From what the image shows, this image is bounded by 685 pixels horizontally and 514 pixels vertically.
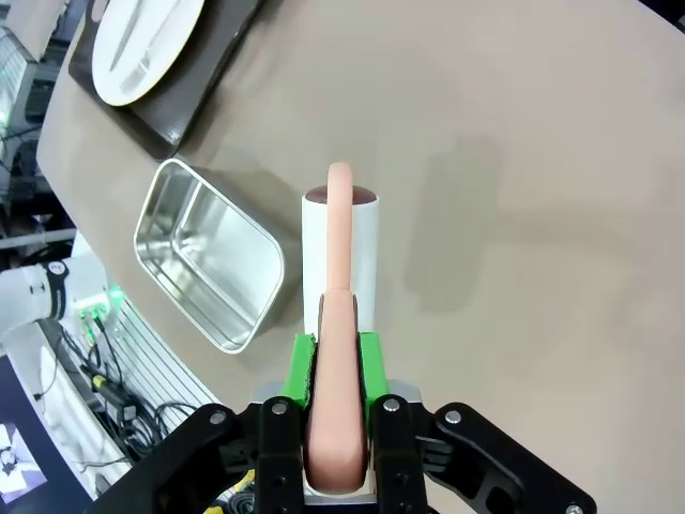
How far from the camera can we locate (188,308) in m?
0.368

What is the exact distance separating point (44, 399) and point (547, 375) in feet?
4.519

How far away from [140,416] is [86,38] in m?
0.771

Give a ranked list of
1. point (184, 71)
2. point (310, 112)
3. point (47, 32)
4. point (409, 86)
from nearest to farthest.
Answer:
1. point (409, 86)
2. point (310, 112)
3. point (184, 71)
4. point (47, 32)

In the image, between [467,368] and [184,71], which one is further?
[184,71]

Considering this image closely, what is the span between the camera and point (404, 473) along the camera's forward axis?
3.20 inches

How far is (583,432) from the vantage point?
0.272m

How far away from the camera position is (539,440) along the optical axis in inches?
11.39

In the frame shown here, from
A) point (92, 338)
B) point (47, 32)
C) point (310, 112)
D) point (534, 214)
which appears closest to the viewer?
point (534, 214)

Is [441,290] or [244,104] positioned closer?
[441,290]

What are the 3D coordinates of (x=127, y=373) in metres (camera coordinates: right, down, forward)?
(-0.487, 0.247, 0.759)

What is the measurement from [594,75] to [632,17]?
0.074 m

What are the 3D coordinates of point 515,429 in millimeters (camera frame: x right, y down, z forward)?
(150, 147, 298)

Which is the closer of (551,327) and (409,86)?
(551,327)

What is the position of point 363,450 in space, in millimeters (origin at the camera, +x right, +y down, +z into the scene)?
(5, 53, 102)

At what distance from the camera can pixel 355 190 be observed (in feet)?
0.683

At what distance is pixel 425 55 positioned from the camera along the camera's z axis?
29.1 centimetres

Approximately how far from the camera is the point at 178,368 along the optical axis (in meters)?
0.678

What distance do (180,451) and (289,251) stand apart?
0.819 feet

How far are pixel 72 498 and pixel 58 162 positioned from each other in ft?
2.540

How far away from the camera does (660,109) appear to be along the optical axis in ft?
0.704

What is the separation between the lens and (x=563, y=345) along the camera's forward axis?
275 mm

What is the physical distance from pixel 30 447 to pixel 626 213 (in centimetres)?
121.4
